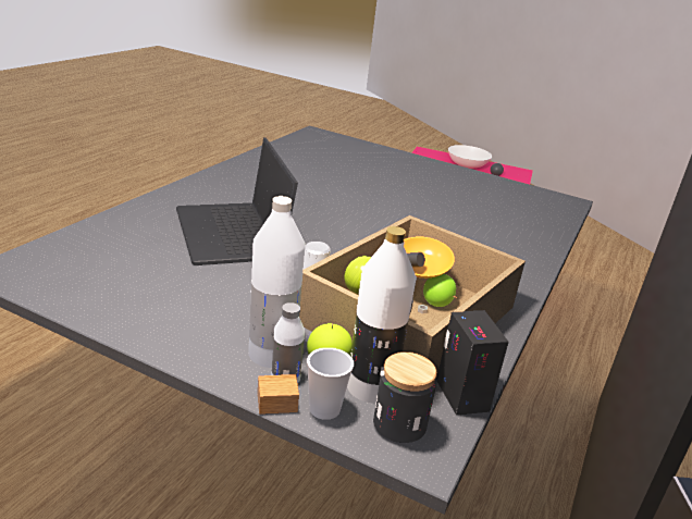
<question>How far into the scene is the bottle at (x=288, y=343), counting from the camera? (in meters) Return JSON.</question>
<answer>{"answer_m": 1.1}</answer>
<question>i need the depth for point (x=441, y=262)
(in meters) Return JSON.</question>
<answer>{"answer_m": 1.4}</answer>
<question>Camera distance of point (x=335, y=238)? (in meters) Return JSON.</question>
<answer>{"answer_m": 1.7}</answer>
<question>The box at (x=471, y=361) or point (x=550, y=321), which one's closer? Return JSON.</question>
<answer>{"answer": "box at (x=471, y=361)"}</answer>
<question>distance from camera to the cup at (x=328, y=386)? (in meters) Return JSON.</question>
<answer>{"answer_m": 1.0}</answer>
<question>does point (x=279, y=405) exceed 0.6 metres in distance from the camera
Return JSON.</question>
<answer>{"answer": true}</answer>
